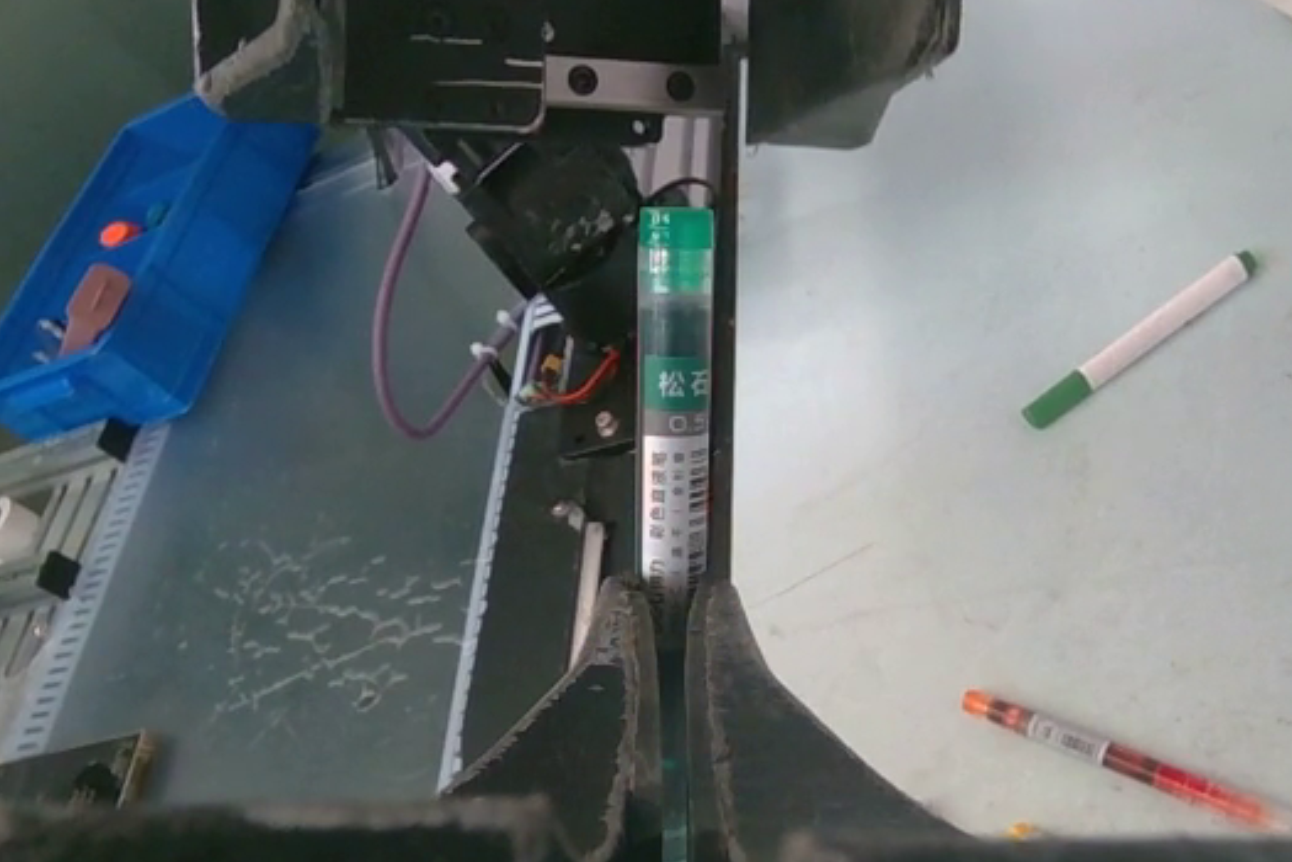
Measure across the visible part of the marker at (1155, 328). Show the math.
Actual size ≈ 12.5 cm
Edge pixels: (1027, 422), (1254, 257)
Apparent size = √((1254 - 1027)² + (422 - 257)²) = 281 px
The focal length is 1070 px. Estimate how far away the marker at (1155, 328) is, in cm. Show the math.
Depth = focal length × actual size / apparent size = 1070 × 12.5 / 281 = 47.6 cm
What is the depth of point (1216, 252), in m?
0.492
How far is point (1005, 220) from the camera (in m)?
0.564
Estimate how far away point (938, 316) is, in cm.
54.8
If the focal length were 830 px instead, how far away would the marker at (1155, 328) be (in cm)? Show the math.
Depth = focal length × actual size / apparent size = 830 × 12.5 / 281 = 36.9 cm
